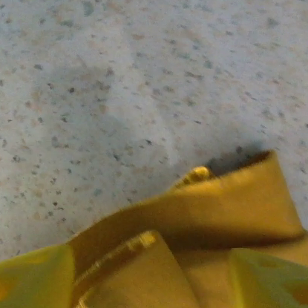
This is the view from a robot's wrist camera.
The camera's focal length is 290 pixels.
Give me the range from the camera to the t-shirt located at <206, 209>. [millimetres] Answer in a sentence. From the viewpoint of this photo, the t-shirt located at <206, 209> is 124 mm away.
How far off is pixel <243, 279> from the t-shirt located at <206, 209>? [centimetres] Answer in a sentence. In the real scene, the t-shirt located at <206, 209> and pixel <243, 279> are separated by 4.3 cm, point to point.
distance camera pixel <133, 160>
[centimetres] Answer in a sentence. The depth of pixel <133, 160> is 12.7 cm.
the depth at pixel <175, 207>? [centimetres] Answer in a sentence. Pixel <175, 207> lies at roughly 12.5 cm from the camera.
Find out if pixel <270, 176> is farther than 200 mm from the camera No
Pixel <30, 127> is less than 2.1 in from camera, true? No
